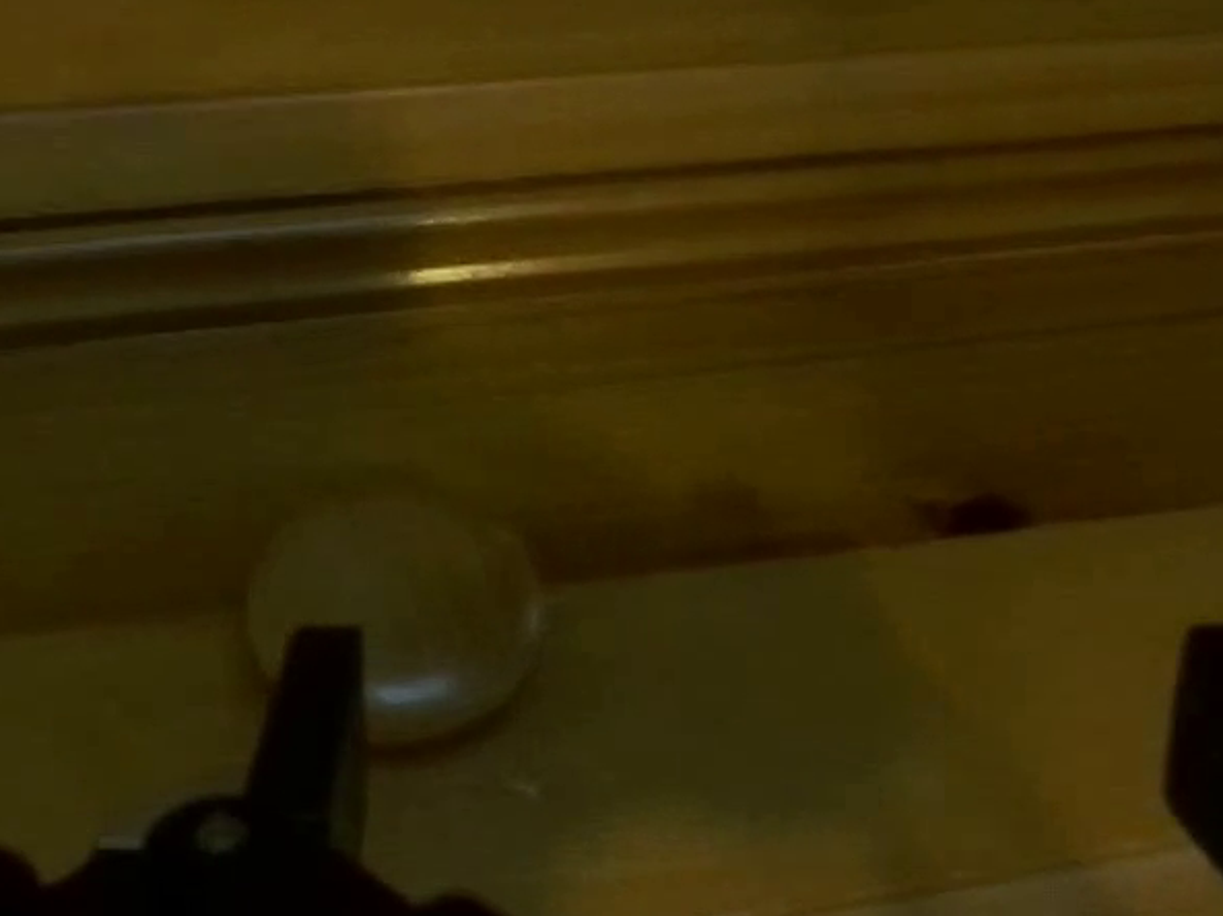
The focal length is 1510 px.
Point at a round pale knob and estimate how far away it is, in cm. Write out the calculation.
Pixel: (405, 605)
Edges: (275, 537), (523, 688)
Apparent size = sqrt((523 - 275)**2 + (688 - 537)**2) = 290 px
Real size ~ 4.6 cm
Depth = focal length * real size / apparent size = 1510 * 4.6 / 290 = 24.0 cm
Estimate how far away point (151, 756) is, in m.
0.226
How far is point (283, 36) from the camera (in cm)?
33.0
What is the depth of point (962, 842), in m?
0.225
